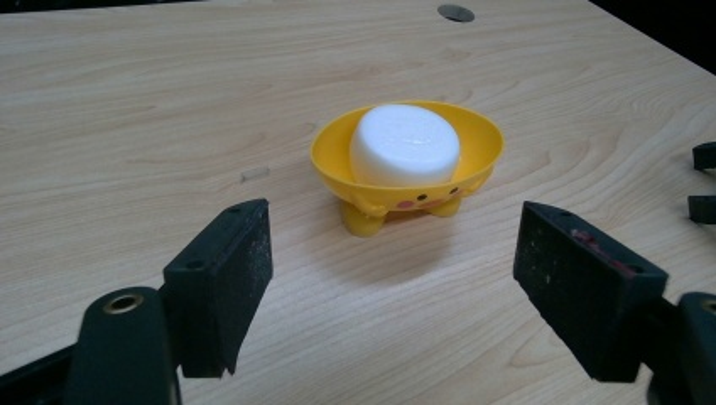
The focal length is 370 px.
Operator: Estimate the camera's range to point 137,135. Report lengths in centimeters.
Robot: Roughly 28 centimeters from the viewpoint.
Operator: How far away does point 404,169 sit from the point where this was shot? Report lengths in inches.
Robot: About 8 inches.
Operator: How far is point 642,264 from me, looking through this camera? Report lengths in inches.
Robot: Roughly 3 inches from the viewpoint.
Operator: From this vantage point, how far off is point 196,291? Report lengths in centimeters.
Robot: I'd estimate 7 centimeters.
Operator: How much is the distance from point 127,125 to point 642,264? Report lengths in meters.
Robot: That's roughly 0.32 meters.
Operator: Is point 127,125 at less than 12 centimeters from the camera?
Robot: no
